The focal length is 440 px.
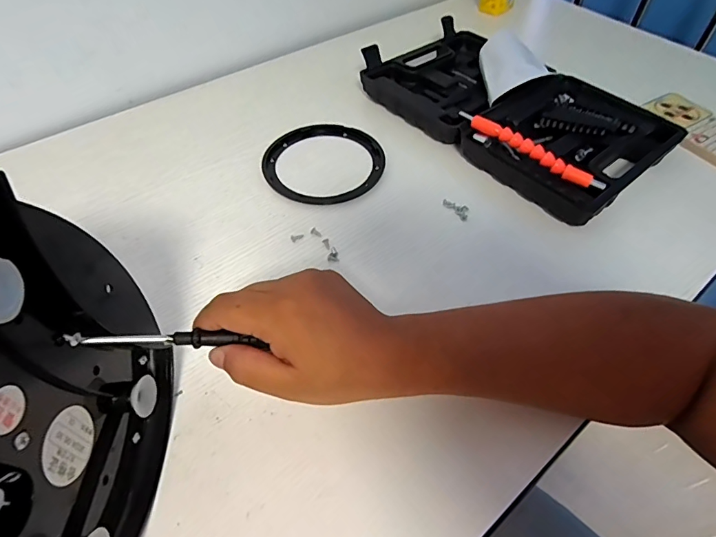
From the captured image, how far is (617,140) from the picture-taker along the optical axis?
490 mm

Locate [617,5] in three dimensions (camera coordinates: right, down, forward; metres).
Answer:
(0.547, -0.554, 0.888)

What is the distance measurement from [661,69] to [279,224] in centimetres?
77.0

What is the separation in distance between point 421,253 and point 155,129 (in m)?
0.35

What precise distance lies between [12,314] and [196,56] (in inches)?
55.56

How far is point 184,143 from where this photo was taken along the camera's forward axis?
515 millimetres

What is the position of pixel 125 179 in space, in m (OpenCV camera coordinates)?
(-0.248, -0.096, 0.479)

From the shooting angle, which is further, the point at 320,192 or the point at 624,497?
the point at 624,497

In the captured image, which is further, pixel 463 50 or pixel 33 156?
pixel 463 50

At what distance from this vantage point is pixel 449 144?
0.51m

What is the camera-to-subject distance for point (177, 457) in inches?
11.96

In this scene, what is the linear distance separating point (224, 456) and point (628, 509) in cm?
83.9

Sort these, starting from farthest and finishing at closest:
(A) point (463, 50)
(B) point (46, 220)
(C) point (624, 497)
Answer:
(C) point (624, 497) > (A) point (463, 50) > (B) point (46, 220)

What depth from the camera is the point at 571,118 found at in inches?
19.43

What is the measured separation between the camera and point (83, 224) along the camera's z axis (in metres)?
0.43

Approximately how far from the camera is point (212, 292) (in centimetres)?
38.6

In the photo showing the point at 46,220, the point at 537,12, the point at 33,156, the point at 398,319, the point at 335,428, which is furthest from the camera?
the point at 537,12

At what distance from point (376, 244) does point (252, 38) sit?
1295mm

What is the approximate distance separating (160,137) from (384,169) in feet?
0.87

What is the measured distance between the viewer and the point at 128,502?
284 millimetres

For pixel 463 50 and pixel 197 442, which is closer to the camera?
pixel 197 442

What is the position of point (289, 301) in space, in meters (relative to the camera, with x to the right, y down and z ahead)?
(-0.035, 0.017, 0.230)

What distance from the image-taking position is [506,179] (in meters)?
0.46
